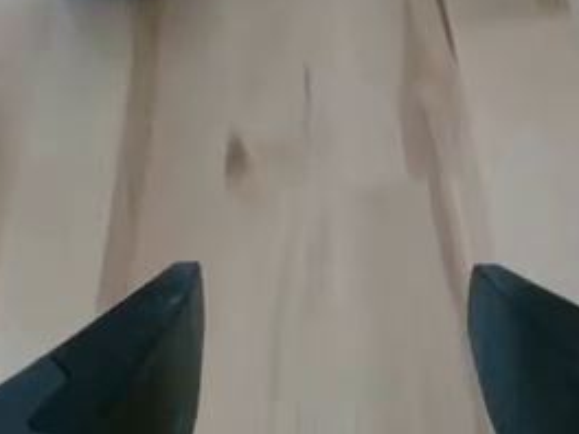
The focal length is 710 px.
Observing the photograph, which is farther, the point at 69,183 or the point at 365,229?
the point at 69,183

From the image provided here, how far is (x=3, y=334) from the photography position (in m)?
0.246

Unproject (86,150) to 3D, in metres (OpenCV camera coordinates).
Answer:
(-0.081, -0.027, 0.279)

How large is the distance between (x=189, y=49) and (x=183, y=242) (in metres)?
0.092

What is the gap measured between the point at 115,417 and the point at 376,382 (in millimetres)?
151

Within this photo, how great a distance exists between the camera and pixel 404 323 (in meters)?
0.215

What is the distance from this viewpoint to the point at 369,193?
23.9cm

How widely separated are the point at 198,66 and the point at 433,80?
0.314ft

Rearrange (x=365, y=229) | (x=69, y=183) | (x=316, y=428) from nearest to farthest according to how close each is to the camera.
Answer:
(x=316, y=428), (x=365, y=229), (x=69, y=183)

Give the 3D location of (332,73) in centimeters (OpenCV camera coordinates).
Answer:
(1.6, -5.5, 26.9)

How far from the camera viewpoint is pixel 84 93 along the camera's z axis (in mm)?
296

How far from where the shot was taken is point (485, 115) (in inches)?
9.61

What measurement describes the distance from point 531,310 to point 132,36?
256 millimetres

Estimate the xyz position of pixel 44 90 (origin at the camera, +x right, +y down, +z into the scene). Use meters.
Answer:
(-0.106, -0.055, 0.302)

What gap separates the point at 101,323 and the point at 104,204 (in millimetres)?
186

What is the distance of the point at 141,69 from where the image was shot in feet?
0.968

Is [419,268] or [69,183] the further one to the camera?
[69,183]

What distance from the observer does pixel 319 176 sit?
248 mm

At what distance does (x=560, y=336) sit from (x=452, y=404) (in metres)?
0.126

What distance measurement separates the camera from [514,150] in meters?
0.235

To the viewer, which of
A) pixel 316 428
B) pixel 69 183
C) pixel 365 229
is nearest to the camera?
pixel 316 428

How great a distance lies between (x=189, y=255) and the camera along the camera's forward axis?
0.244 meters
